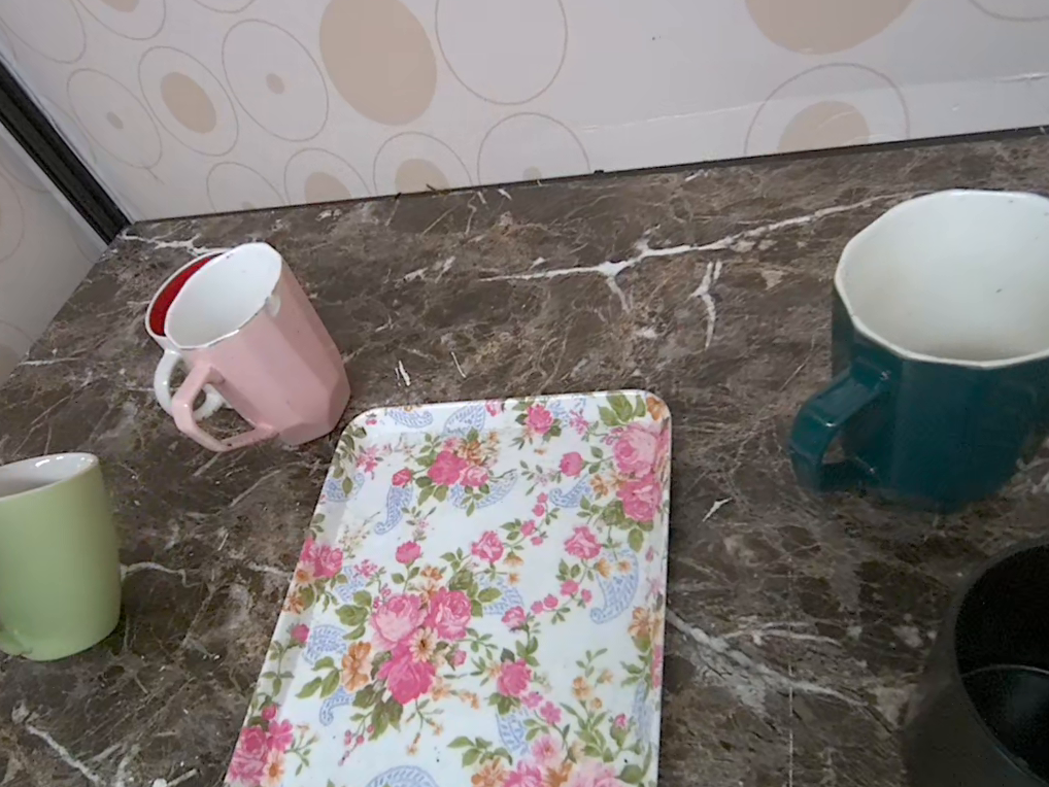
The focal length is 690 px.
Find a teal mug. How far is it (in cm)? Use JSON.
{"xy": [980, 277], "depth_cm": 26.6}
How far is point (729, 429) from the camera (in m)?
0.379
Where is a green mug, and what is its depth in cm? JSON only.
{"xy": [32, 531], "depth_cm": 39.1}
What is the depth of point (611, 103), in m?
0.535
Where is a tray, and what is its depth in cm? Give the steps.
Pixel: (450, 732)
Edge pixels: (260, 675), (657, 747)
Size in pixels = √((657 - 260)² + (747 - 675)²) = 403 px
Real size ≈ 21.1 cm
Distance from the camera = focal length × real size / size in pixels = 690 × 21.1 / 403 = 36.1 cm
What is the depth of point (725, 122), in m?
0.513
